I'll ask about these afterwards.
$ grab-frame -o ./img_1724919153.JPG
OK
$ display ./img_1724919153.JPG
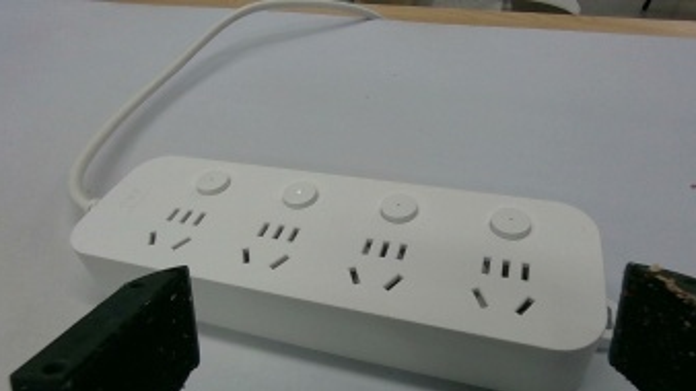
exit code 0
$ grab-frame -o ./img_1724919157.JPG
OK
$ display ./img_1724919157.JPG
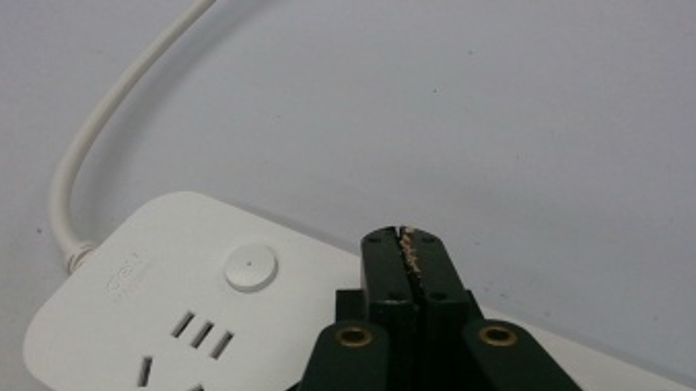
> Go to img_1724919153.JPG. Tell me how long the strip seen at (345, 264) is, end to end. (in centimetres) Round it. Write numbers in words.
twenty centimetres
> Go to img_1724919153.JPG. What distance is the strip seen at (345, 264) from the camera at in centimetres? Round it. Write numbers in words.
sixteen centimetres
